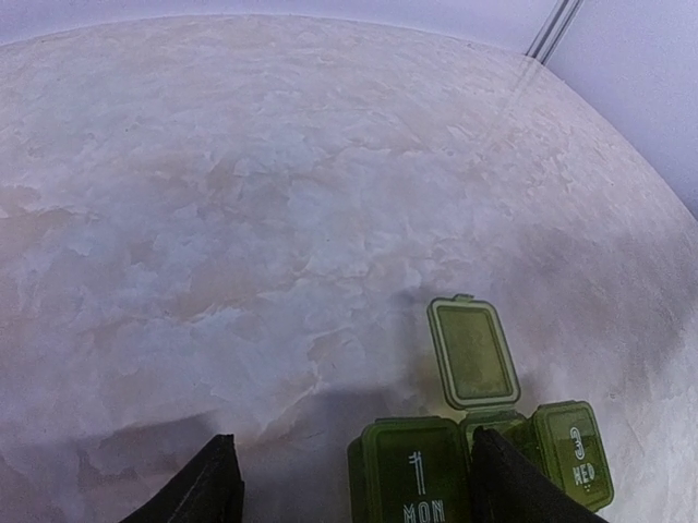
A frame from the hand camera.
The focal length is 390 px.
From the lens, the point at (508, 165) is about 24.8 centimeters away.
